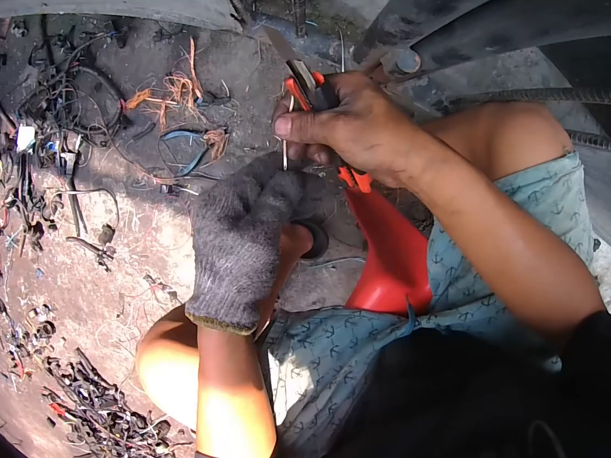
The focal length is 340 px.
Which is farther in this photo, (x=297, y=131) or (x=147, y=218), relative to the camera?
(x=147, y=218)

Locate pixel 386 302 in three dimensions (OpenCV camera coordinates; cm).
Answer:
(9.4, 8.5, 37.7)

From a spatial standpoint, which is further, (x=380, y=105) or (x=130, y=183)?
(x=130, y=183)

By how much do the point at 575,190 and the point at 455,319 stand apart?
187 mm

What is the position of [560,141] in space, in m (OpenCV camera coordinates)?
(0.240, -0.094, 0.249)

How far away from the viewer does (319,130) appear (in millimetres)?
219

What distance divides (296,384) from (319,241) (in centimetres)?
40.4

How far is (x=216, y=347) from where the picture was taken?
0.836ft

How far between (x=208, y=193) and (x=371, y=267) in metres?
0.239

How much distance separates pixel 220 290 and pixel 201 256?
0.030 meters

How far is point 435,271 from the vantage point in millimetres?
360

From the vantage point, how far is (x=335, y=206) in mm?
758

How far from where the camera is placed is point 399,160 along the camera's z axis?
21.6cm

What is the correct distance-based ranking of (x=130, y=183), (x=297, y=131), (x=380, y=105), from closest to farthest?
(x=380, y=105) < (x=297, y=131) < (x=130, y=183)

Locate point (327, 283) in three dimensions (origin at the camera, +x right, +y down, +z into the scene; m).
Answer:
(0.054, 0.132, 0.816)

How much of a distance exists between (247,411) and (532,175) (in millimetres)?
330

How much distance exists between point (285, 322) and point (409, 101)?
40.7cm

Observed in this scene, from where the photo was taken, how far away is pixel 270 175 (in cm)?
25.3

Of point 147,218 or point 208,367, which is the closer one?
point 208,367

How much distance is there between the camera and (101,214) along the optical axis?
0.739 metres

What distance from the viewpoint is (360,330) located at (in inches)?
14.51

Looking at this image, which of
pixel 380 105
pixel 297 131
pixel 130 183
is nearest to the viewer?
pixel 380 105

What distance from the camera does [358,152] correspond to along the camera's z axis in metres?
0.211
